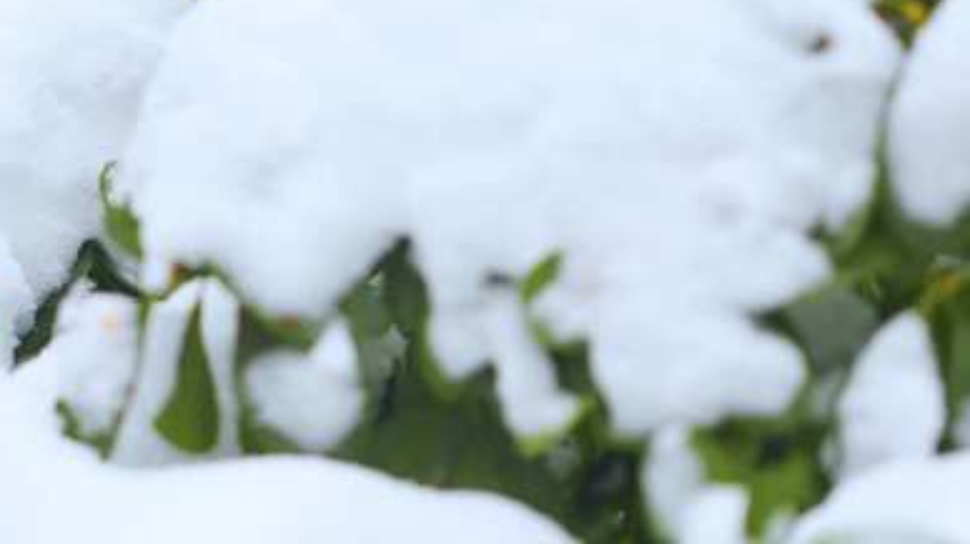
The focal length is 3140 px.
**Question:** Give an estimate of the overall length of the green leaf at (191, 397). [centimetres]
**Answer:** 3.3

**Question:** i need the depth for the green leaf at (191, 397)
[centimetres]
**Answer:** 70.8

